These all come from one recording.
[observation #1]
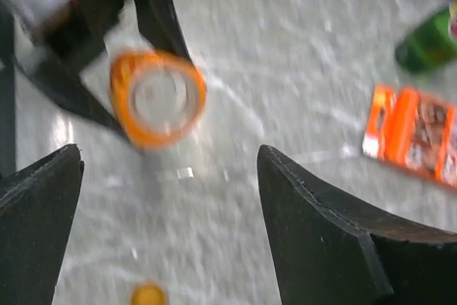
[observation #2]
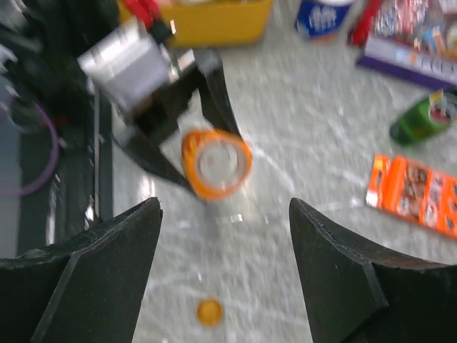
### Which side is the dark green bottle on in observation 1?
right

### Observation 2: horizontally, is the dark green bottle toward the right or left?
right

